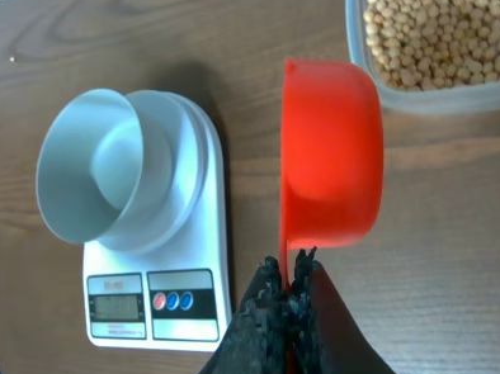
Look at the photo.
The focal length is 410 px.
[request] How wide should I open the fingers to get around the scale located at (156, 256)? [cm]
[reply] 13.6 centimeters
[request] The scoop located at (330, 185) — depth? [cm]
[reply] 9.7 centimeters
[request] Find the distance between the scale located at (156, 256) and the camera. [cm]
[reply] 34.3 centimeters
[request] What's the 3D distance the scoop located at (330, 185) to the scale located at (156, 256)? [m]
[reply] 0.282 meters
